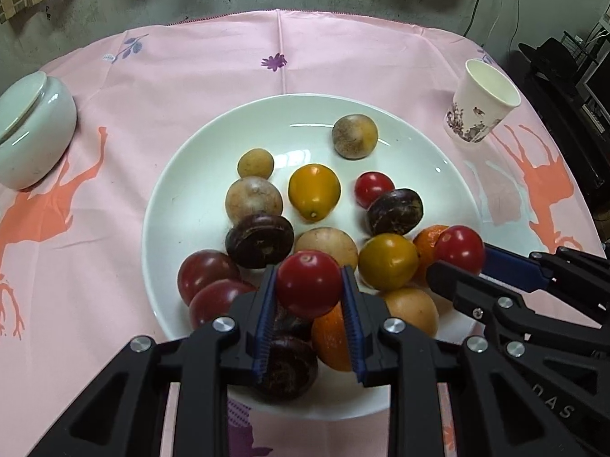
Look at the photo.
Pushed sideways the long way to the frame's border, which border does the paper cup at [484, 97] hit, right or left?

Left

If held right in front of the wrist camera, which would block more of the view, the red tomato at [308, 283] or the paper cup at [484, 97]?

The paper cup

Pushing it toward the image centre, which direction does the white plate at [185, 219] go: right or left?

Right

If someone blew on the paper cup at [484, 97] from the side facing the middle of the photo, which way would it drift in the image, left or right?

Right

